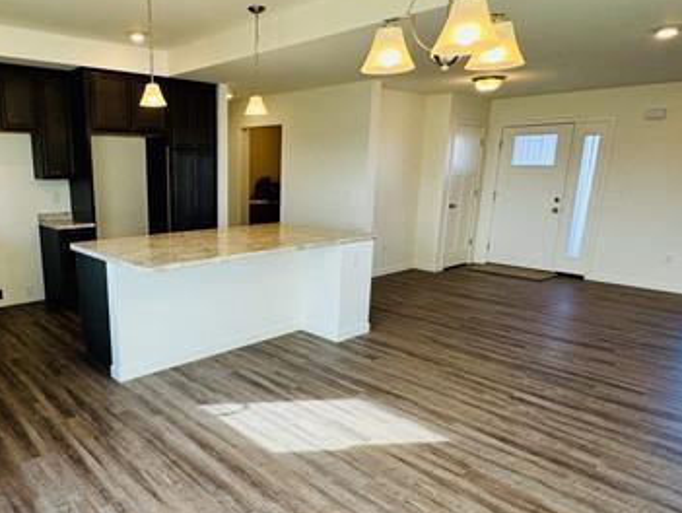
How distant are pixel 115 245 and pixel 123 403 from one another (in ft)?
3.60

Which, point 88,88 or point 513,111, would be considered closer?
point 88,88

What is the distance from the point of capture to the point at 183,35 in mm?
4624

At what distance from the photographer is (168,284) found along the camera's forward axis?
11.4ft

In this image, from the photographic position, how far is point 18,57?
402 centimetres

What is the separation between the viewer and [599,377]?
160 inches

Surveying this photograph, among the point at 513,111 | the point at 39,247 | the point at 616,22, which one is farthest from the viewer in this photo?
the point at 513,111

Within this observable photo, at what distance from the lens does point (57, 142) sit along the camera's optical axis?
4.65 metres

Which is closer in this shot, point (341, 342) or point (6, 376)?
point (6, 376)

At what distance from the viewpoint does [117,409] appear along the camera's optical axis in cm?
286

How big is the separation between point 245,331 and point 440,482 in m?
2.10

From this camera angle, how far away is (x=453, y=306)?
5849mm

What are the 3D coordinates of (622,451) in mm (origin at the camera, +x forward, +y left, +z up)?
(3021, -1425, -1047)

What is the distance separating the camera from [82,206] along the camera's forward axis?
485cm

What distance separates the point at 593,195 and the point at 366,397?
5.31m

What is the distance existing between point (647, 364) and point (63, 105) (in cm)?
555

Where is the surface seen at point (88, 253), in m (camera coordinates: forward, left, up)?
(3.17, 1.73, 0.02)

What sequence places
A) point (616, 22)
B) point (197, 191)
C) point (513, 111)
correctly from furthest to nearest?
point (513, 111), point (197, 191), point (616, 22)

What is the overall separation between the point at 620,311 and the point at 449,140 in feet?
9.82

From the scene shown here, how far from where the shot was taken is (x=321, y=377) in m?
3.63

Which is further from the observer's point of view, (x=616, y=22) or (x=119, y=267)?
(x=616, y=22)

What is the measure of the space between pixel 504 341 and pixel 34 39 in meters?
4.89

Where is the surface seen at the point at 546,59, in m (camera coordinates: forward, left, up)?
(5.19, -1.74, 1.75)
